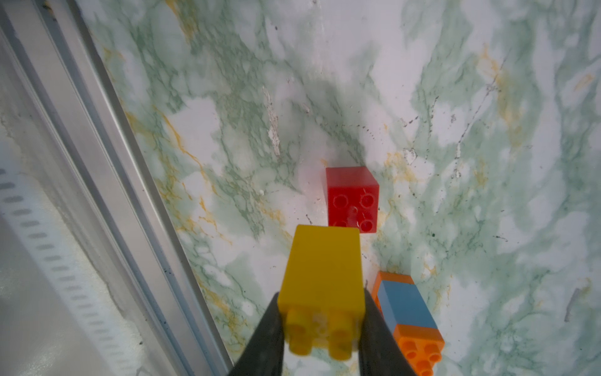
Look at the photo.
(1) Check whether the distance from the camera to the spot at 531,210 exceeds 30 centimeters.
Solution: No.
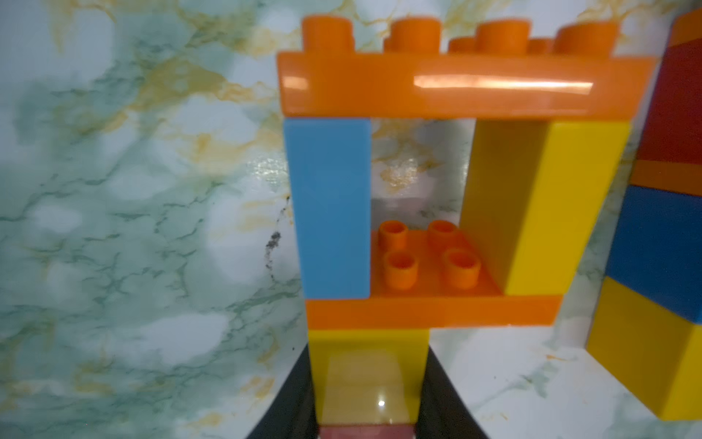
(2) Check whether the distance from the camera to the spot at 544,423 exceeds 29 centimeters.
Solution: No.
